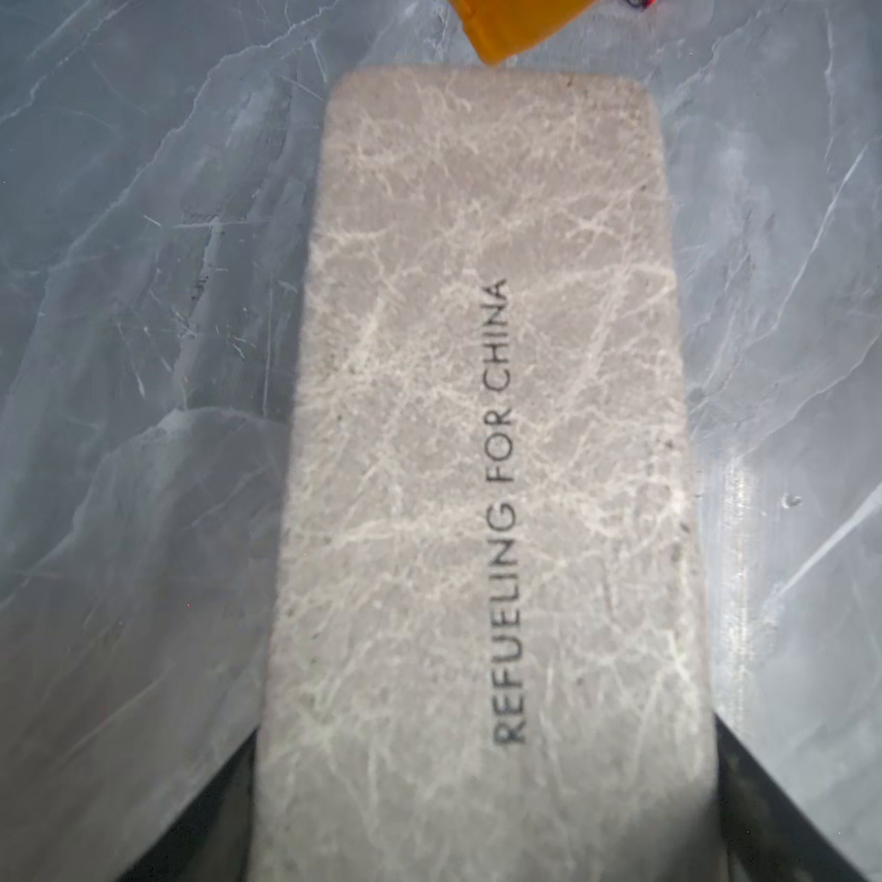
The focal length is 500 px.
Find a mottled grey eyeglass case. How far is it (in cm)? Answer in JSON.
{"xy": [487, 736], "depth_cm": 7.0}
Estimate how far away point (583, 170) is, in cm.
9.6
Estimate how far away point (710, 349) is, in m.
0.25
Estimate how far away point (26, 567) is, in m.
0.23
